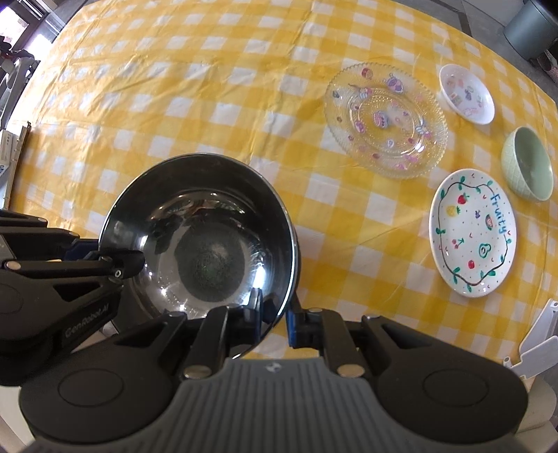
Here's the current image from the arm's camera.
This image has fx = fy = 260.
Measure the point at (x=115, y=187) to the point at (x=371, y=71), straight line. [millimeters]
341
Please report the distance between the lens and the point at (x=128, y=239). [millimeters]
147
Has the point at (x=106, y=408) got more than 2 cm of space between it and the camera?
yes
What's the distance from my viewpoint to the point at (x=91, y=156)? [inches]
11.1
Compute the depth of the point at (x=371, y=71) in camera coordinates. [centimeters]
25.2
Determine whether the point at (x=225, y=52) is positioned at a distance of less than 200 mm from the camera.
no
